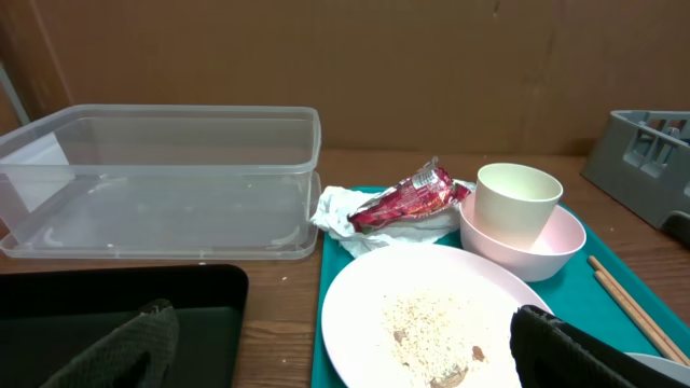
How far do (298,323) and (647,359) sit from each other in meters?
0.26

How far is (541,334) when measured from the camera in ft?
0.27

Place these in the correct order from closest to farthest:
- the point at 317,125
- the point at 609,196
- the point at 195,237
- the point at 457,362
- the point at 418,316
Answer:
1. the point at 457,362
2. the point at 418,316
3. the point at 195,237
4. the point at 317,125
5. the point at 609,196

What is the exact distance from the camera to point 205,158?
1.610 ft

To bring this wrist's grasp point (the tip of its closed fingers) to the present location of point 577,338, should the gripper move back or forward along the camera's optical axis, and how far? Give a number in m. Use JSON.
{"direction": "back", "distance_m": 0.023}

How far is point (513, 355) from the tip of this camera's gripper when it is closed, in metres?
0.05

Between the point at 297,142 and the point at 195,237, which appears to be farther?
the point at 297,142

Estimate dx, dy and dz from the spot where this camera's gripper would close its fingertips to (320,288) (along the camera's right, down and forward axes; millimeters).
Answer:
(-23, 50, 221)

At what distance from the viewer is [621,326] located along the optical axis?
30.0cm

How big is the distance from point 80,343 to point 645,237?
58.6cm

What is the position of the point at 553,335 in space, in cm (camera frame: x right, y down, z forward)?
(4.6, 3.1, 7.8)

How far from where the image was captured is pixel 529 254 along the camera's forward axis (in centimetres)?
30.6

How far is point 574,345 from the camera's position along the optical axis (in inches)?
2.80

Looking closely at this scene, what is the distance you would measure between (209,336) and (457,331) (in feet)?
0.65

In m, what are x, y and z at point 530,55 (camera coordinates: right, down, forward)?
(0.286, -0.218, 0.541)

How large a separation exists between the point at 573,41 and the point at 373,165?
359 millimetres

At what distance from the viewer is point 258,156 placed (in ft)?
1.61

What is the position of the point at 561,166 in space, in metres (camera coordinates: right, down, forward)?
(0.361, -0.049, 0.587)

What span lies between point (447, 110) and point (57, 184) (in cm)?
52.3

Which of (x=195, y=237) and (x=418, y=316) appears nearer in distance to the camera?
(x=418, y=316)

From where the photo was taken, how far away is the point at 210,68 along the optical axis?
54.3 centimetres

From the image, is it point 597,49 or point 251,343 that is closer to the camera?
point 251,343

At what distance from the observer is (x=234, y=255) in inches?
14.24

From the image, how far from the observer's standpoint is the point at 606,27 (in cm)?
52.2

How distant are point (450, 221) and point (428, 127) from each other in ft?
0.87

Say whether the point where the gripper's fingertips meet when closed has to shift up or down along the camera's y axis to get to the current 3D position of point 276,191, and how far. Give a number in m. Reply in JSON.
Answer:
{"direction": "up", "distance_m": 0.038}

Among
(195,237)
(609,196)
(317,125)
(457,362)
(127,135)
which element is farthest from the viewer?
(609,196)
